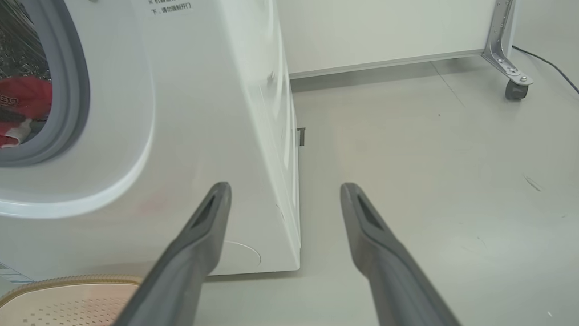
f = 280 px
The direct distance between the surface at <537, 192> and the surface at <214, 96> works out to 57.6 cm.
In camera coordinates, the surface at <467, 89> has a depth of 75.6 cm.
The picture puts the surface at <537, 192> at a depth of 49.8 cm.
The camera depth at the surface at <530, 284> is 39.2 cm.
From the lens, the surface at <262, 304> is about 41.5 cm away.
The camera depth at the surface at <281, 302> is 41.4 cm.
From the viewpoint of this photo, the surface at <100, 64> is 21.2 cm away.
